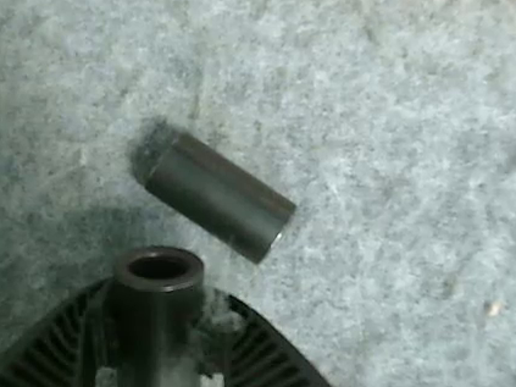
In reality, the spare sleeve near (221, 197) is 1.6 centimetres wide.
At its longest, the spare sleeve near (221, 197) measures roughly 3.3 centimetres.
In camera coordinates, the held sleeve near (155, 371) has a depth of 10.6 centimetres.
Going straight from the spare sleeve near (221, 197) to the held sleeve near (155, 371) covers 4.1 centimetres.
